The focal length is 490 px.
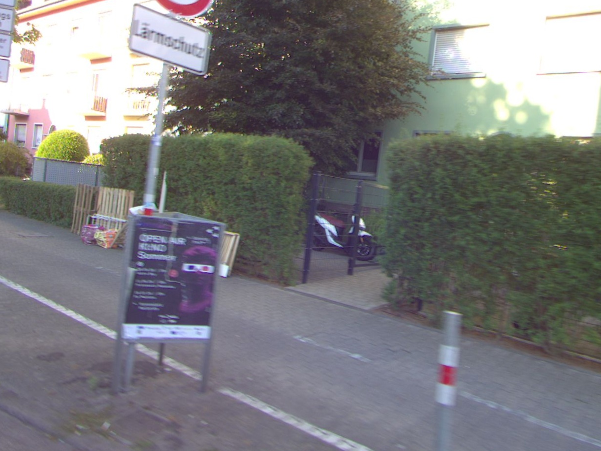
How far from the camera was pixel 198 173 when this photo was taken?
8.87m

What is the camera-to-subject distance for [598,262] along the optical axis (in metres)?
4.99

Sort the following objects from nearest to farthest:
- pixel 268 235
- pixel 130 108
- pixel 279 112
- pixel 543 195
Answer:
1. pixel 543 195
2. pixel 268 235
3. pixel 279 112
4. pixel 130 108

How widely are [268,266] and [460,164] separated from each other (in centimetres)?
384

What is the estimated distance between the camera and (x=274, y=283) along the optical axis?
8284 millimetres

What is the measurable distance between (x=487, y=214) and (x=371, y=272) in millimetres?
4234

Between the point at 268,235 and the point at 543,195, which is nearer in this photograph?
the point at 543,195

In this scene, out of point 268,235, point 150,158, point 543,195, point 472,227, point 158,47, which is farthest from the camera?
point 150,158

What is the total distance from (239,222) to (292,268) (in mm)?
1184

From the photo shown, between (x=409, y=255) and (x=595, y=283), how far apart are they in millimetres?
2232

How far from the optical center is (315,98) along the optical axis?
36.6ft

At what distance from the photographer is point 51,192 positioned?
12746 millimetres

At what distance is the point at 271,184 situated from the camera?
25.4 feet

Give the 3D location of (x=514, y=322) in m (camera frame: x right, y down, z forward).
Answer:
(2.53, 1.10, 5.59)

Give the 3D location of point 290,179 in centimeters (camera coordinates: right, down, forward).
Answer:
(-16, -71, 778)

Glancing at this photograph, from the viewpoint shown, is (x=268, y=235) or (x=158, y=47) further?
(x=268, y=235)

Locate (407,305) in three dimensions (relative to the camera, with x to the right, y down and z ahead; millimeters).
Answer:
(1547, 1097, 6918)

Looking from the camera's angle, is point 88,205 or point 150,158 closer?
point 150,158

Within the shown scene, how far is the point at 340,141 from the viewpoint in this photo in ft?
37.7

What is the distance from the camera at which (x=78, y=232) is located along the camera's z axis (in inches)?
454

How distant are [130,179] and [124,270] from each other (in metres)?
3.03

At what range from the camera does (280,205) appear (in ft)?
25.4

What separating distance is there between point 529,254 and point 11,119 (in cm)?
3666
